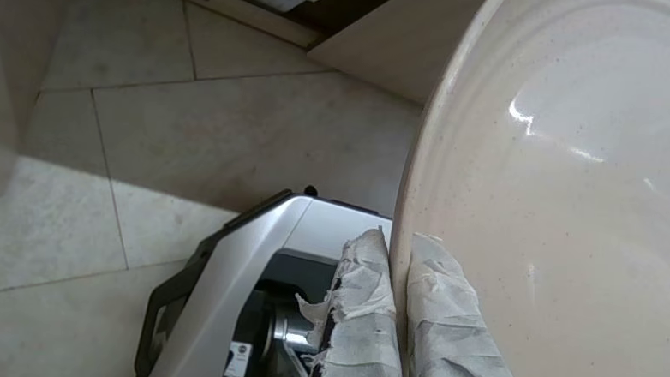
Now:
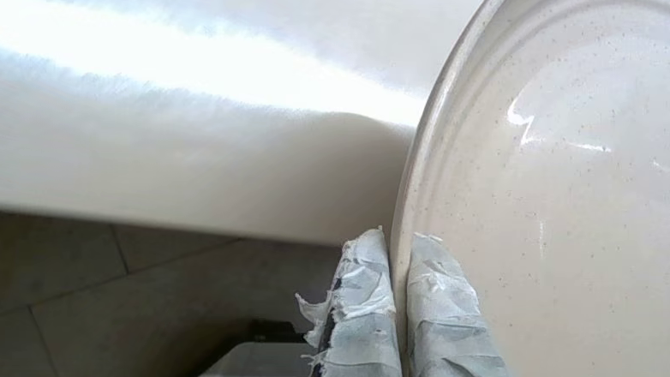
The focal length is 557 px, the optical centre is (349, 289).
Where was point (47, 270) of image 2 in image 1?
[116, 55]
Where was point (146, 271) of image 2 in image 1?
[213, 81]
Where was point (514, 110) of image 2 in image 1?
moved
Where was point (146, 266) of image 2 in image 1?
[214, 76]
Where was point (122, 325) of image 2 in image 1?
[181, 132]
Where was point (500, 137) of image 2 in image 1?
moved
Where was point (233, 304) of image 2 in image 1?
[294, 139]
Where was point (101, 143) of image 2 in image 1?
out of view
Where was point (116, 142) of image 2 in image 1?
out of view
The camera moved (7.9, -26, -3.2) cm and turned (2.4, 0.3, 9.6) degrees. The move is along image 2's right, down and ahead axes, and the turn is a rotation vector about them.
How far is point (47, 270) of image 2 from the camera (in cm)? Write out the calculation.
Match in image 1: (116, 55)
Lens distortion: small
Without the rotation = (116, 55) rotated by (-2.4, -0.3, -9.6) degrees = (83, 123)
Shift in y = 123 - 270 = -147 px
Pixels from centre = 123 - 289 = -166 px
Depth = (focal length · move down - pixels from centre · move ahead) / shift = (557 · (-26) - (-166) · (-3.2)) / (-147) = (-14482 - 531.2) / (-147) = -15013.2 / (-147) = 102.1 cm
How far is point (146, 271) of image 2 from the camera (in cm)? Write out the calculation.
Match in image 1: (213, 81)
Lens distortion: small
Without the rotation = (213, 81) rotated by (-2.4, -0.3, -9.6) degrees = (181, 132)
Shift in y = 132 - 271 = -139 px
Pixels from centre = 132 - 289 = -157 px
Depth = (focal length · move down - pixels from centre · move ahead) / shift = (557 · (-26) - (-157) · (-3.2)) / (-139) = (-14482 - 502.4) / (-139) = -14984.4 / (-139) = 107.8 cm
